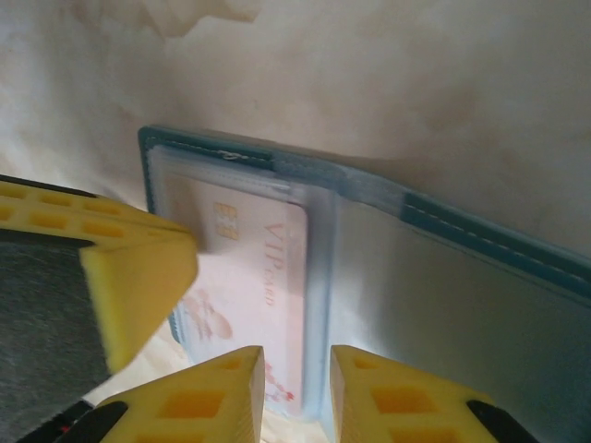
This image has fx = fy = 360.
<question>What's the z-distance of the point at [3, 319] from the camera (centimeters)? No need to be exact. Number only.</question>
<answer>7</answer>
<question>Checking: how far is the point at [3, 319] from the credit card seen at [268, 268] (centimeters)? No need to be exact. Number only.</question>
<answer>7</answer>
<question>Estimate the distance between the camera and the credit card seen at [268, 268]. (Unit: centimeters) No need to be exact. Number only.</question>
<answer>11</answer>
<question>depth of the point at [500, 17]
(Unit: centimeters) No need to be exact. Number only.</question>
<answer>7</answer>
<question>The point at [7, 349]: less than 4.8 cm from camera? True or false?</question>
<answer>false</answer>
